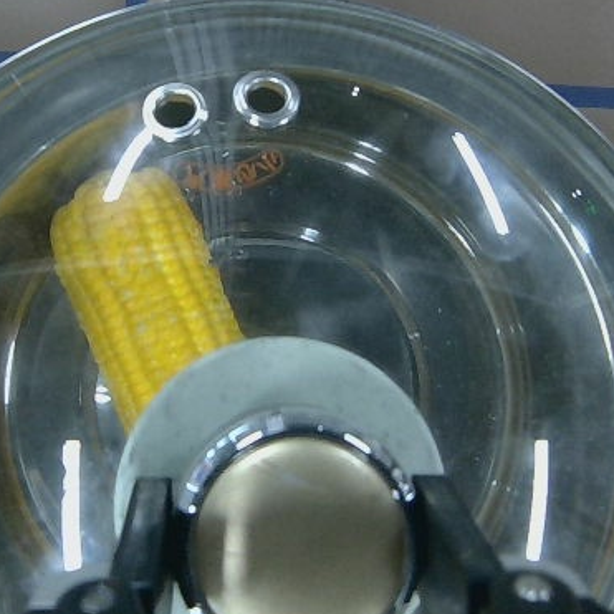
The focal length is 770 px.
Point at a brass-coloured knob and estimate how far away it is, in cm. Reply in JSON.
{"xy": [283, 508], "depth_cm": 13.2}
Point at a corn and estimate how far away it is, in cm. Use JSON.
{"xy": [149, 293], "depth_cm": 23.8}
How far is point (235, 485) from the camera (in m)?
0.133
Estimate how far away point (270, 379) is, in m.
0.154
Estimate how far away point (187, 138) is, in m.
0.227
